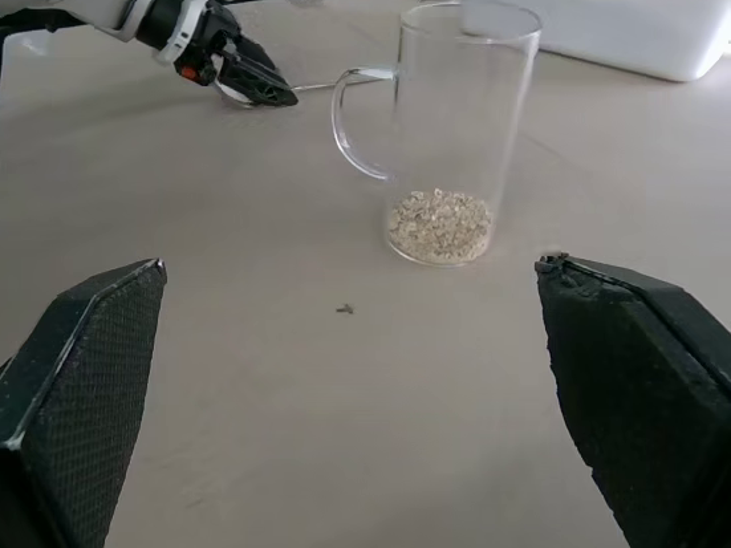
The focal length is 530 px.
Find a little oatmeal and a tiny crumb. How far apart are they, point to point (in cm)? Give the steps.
Little oatmeal: at (442, 223), depth ≈ 26.3 cm
Tiny crumb: at (344, 308), depth ≈ 24.1 cm
Difference in the image plane ≈ 6.5 cm
Depth difference = 26.3 − 24.1 = 2.2 cm
Distance = √(difference in the image plane² + depth difference²) = √(6.5² + 2.2²) = 6.9 cm
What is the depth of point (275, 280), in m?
0.259
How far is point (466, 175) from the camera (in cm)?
25.0
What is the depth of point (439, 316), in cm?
23.4
